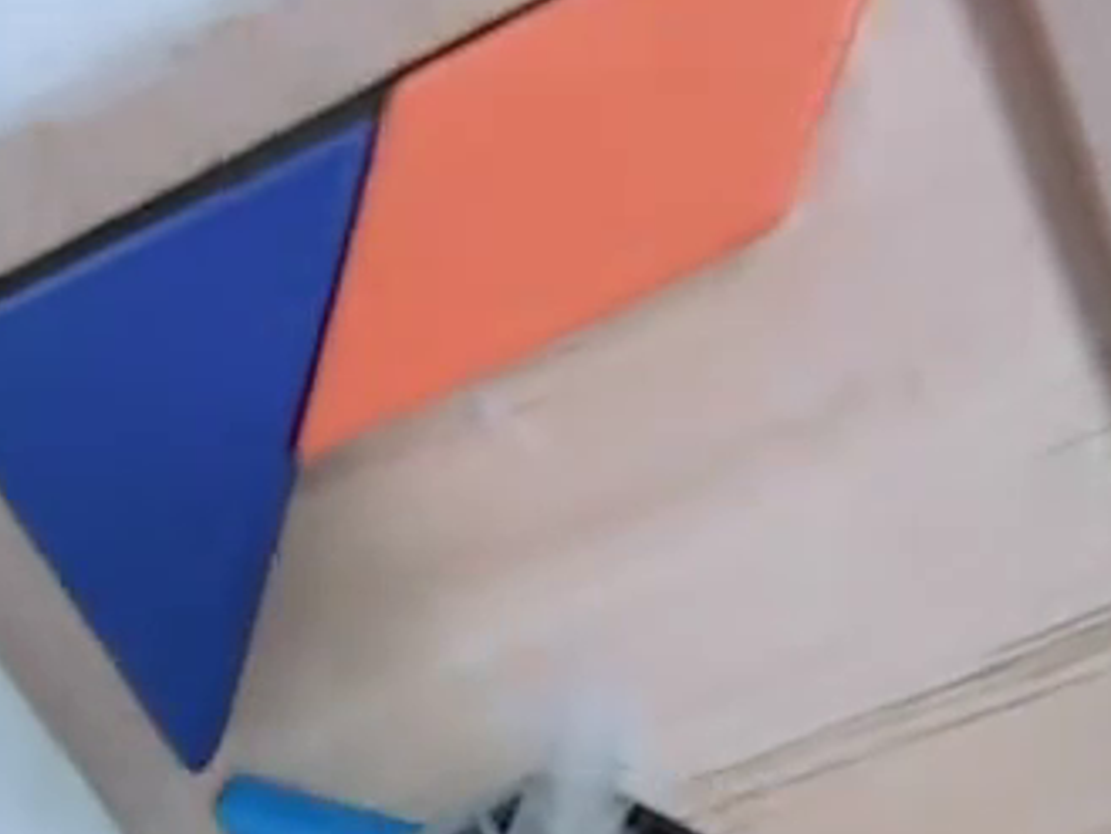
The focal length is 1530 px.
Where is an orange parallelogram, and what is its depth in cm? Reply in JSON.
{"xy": [599, 146], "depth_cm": 12.2}
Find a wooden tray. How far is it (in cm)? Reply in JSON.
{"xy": [920, 521], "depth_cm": 14.2}
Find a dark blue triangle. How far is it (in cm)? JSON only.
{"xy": [126, 393], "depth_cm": 13.1}
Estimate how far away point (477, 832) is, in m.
0.122
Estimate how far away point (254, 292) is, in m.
0.127
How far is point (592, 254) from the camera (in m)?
0.126
